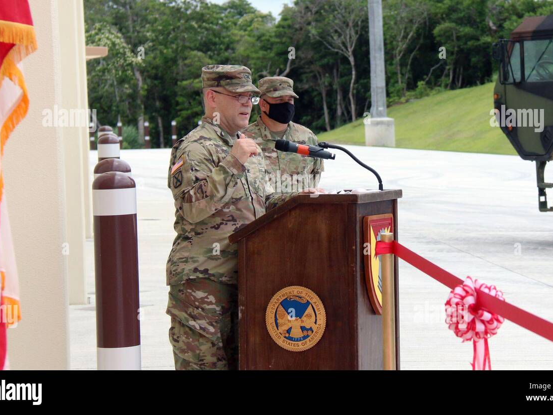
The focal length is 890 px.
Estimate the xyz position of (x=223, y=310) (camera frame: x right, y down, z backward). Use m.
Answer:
(-0.22, 0.43, -3.73)

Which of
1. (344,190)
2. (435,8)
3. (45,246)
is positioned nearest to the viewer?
(344,190)

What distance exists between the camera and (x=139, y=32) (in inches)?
2011

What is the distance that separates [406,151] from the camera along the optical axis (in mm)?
28446

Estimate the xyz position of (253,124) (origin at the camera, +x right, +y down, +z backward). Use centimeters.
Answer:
(-16, -58, -628)

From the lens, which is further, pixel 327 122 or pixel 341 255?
pixel 327 122

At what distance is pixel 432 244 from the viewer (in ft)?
35.6

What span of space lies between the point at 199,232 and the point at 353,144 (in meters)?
31.3

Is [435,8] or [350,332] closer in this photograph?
[350,332]

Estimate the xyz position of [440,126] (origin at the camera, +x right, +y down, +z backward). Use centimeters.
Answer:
(667, -330, -3604)

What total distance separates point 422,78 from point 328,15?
19.6ft

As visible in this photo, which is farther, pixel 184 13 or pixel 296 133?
pixel 184 13

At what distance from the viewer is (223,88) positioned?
3.77 metres

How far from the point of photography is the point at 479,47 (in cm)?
4302

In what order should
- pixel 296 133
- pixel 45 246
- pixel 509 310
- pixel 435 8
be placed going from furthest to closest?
pixel 435 8 → pixel 296 133 → pixel 45 246 → pixel 509 310

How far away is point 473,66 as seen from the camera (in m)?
44.0

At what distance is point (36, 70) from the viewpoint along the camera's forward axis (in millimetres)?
4306

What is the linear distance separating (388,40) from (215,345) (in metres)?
45.2

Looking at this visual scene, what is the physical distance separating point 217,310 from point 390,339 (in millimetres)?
825

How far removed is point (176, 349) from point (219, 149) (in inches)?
34.2

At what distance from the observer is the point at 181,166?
370 centimetres
